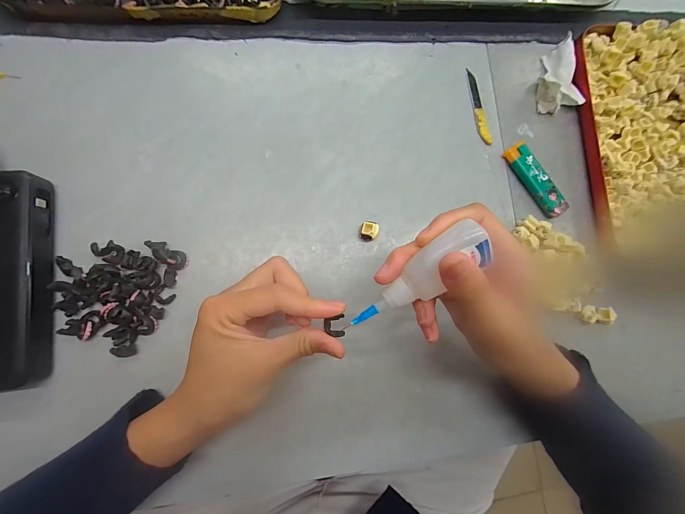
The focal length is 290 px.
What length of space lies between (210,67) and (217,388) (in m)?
0.28

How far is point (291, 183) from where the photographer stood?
263 millimetres

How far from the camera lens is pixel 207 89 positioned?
265mm

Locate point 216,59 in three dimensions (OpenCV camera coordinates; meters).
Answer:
(-0.117, -0.184, 0.268)

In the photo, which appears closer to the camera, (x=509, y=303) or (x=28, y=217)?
(x=509, y=303)

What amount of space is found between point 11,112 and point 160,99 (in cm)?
11.5

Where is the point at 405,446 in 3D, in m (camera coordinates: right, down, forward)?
(0.053, 0.160, 0.243)

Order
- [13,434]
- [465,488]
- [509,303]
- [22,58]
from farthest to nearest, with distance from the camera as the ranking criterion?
[465,488]
[22,58]
[13,434]
[509,303]

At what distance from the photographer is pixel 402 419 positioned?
245 mm

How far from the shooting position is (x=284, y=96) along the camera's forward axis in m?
0.27

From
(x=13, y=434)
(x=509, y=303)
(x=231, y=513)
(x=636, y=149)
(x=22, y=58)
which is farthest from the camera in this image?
(x=231, y=513)

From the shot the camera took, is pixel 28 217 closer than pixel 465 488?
Yes

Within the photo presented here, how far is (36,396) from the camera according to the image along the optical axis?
8.49 inches

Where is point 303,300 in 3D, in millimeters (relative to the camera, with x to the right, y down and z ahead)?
(-23, 26, 173)

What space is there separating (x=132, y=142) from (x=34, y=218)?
0.299ft

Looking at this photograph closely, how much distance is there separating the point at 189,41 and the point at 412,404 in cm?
38.4

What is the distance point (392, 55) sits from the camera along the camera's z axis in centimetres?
28.7

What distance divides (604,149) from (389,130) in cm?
21.2

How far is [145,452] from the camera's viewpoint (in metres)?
0.17

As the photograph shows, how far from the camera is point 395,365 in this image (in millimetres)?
248

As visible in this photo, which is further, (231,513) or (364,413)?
(231,513)

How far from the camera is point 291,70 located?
0.28 m

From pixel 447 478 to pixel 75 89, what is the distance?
0.61 metres
